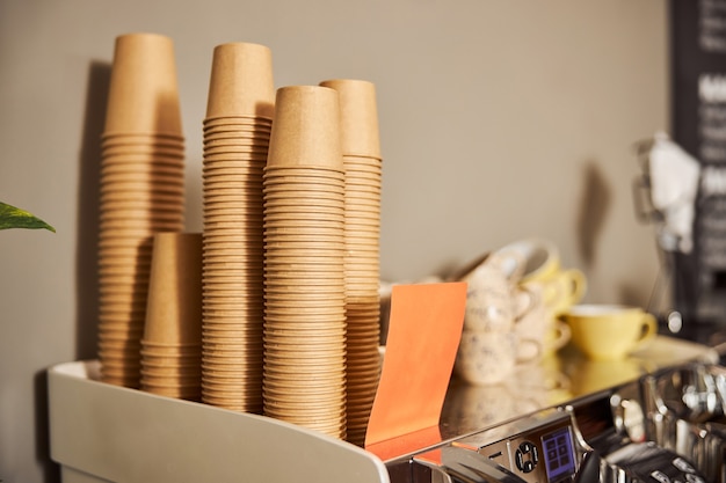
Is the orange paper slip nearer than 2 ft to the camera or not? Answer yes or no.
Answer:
No
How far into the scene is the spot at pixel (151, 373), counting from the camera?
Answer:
3.8 ft
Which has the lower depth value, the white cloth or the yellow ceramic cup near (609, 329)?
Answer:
The yellow ceramic cup
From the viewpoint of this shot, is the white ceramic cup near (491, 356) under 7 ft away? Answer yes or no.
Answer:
Yes
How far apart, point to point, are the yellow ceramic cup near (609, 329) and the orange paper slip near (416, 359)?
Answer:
2.0 ft
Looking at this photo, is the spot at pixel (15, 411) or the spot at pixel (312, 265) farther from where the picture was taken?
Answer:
The spot at pixel (15, 411)
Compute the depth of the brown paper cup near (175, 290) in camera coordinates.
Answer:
3.8 ft
